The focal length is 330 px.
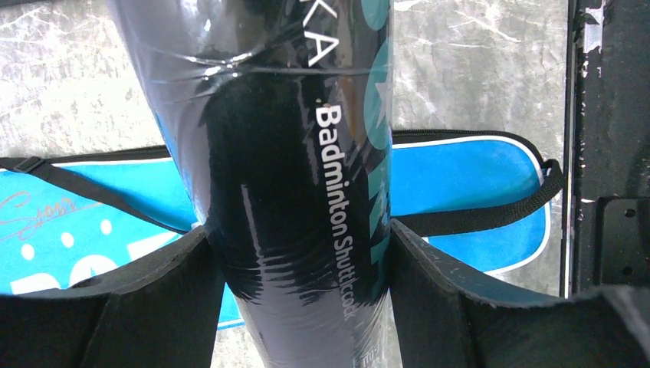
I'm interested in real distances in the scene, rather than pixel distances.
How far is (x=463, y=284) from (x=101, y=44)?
0.430 meters

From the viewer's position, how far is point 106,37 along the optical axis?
1.161ft

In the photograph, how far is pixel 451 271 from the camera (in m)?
0.087

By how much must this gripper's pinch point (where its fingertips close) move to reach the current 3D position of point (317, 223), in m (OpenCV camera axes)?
(0.004, -0.007, -0.057)

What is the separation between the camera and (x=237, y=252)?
0.101 m

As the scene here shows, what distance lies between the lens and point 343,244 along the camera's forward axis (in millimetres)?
99

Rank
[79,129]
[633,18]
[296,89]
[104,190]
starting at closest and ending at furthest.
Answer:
[296,89], [633,18], [104,190], [79,129]

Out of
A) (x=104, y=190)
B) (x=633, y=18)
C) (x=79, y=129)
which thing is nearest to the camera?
(x=633, y=18)

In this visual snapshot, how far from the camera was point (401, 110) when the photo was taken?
0.890ft

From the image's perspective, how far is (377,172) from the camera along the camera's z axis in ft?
0.314

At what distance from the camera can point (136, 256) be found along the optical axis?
35.0 cm

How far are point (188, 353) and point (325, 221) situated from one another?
0.192 feet

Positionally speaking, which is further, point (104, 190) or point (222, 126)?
point (104, 190)

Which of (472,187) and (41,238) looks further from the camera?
(41,238)

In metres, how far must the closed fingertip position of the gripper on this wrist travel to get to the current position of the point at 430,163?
0.139

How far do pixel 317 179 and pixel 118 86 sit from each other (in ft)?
1.193

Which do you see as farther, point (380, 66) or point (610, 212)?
point (610, 212)

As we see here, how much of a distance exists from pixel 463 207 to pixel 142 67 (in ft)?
0.756

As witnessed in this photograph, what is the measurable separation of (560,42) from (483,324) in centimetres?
26.0

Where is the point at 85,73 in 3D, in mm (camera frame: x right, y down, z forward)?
(-267, -125, 366)

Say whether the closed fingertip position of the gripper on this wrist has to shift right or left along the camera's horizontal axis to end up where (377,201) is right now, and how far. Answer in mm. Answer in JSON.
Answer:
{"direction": "right", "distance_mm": 22}

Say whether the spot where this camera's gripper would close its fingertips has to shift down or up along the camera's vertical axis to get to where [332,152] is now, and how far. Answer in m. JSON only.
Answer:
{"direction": "up", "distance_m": 0.026}

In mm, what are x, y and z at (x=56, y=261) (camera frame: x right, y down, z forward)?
(-314, 88, 383)

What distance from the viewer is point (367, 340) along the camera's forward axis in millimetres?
128

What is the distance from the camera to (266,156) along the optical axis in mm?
80

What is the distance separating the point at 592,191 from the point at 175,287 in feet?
0.907

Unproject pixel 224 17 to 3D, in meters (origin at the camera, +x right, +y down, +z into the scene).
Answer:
(-0.020, -0.033, 0.065)
